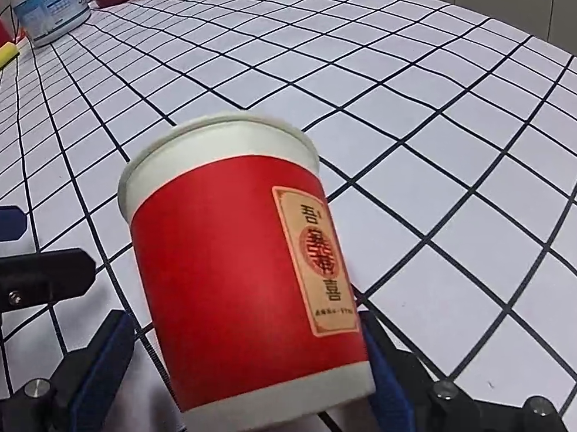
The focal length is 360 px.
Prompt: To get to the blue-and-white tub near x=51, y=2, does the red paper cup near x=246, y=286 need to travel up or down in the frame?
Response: up

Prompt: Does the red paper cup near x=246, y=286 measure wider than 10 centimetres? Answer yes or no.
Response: No

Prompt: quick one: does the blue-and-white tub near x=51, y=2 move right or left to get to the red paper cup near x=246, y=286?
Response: right

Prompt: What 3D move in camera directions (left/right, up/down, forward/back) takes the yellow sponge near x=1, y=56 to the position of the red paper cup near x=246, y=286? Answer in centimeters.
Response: right: 51.3; down: 36.7; back: 51.4

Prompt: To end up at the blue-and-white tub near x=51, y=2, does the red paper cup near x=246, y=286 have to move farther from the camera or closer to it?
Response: farther

